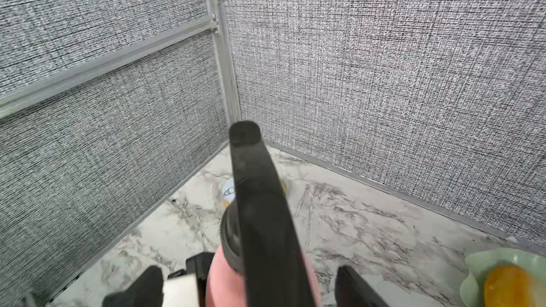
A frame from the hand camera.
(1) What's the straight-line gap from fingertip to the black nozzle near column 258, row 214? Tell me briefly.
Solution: The distance from the fingertips to the black nozzle near column 258, row 214 is 3.7 cm.
